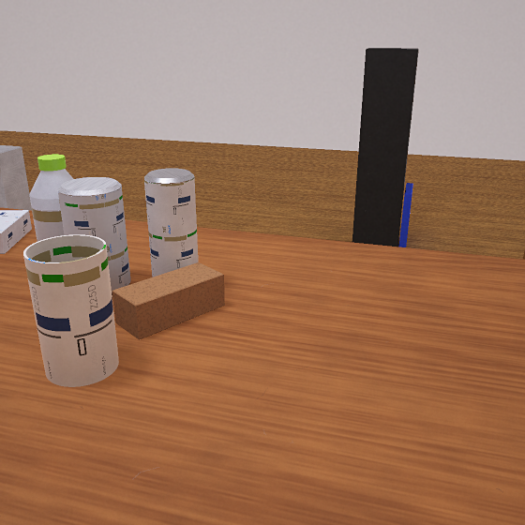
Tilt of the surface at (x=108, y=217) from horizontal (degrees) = 90
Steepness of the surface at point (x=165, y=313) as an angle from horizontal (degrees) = 90
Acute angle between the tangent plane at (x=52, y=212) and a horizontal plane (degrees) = 90
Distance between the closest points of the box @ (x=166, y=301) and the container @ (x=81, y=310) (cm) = 3
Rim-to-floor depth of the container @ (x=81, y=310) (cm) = 11
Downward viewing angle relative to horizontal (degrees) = 23
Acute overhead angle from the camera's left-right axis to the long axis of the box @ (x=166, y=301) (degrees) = 43
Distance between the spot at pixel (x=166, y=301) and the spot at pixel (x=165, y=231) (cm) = 9
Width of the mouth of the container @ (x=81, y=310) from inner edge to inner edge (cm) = 6
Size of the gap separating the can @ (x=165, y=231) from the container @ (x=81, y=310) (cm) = 12
